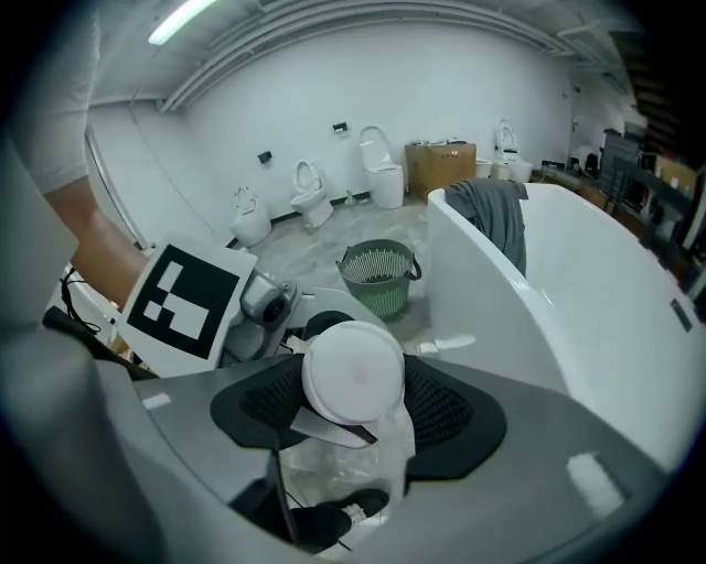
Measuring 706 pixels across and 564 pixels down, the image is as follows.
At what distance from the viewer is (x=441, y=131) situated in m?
1.70

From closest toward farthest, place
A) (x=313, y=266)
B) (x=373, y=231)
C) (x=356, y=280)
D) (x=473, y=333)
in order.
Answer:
(x=473, y=333) → (x=356, y=280) → (x=313, y=266) → (x=373, y=231)

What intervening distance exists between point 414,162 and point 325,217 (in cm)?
131.9

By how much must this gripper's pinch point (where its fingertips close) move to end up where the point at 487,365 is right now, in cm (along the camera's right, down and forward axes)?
(28.2, 13.6, 15.9)

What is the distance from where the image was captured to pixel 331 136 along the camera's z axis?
180.7cm

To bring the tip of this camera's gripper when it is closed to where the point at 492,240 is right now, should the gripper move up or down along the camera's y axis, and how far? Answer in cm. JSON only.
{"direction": "up", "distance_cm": 17.9}

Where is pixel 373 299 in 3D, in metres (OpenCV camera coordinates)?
(0.082, 0.105, 0.706)

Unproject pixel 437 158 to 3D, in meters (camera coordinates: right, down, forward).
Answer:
(0.819, -1.152, 1.343)

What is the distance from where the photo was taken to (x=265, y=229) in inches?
87.49

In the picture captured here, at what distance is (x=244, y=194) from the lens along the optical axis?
196.6cm

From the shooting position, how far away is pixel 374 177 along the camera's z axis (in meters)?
1.73

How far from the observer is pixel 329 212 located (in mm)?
2171

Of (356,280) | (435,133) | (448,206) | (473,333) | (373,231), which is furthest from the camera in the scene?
(435,133)

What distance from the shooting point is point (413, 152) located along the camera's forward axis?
1.70 m

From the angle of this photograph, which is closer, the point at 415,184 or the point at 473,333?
the point at 473,333

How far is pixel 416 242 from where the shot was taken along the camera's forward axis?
1.27 m

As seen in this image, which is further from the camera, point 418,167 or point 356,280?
point 418,167

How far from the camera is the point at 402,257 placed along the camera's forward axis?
2.617 feet

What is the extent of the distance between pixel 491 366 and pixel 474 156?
2.02 metres

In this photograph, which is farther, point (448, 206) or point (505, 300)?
point (448, 206)

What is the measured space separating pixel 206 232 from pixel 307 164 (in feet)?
5.89

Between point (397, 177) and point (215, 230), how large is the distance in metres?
2.71

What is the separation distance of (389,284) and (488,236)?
416 millimetres

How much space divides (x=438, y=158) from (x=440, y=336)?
1659 millimetres

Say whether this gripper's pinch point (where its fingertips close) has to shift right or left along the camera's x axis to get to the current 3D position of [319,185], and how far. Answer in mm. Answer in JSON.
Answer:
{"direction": "left", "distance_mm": 430}

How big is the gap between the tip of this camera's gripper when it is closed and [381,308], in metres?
0.68

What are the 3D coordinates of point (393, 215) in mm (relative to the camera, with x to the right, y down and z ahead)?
(422, -645, 1724)
